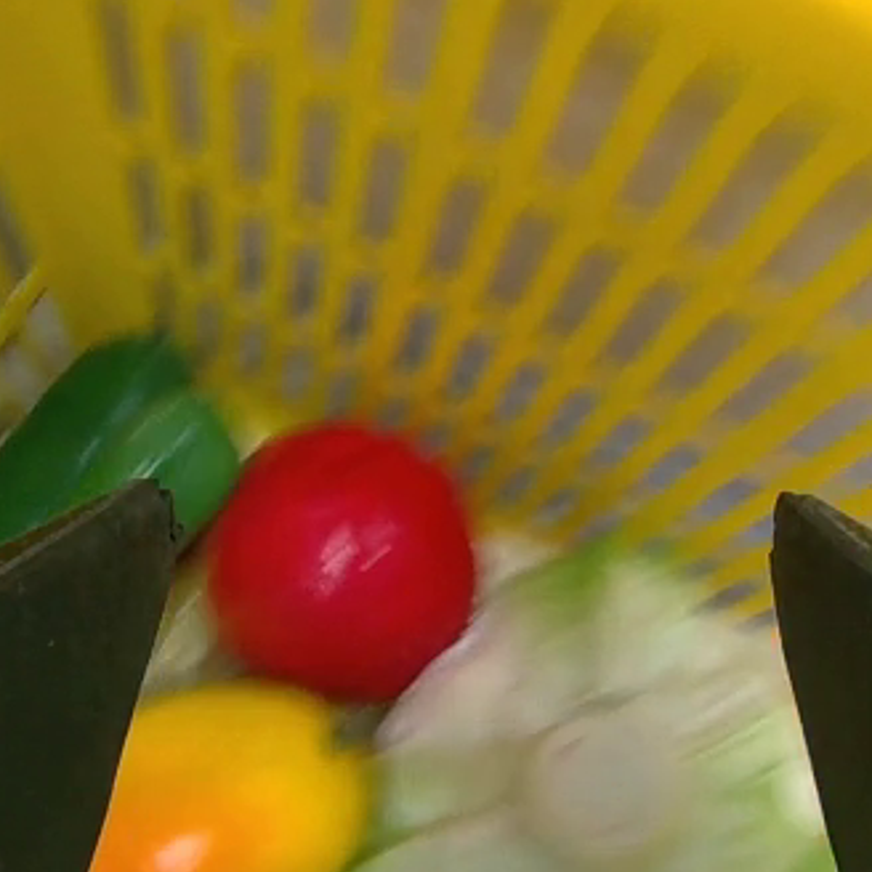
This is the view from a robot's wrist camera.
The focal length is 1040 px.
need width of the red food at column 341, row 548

6.6 centimetres

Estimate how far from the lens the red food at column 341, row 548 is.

24.8 centimetres

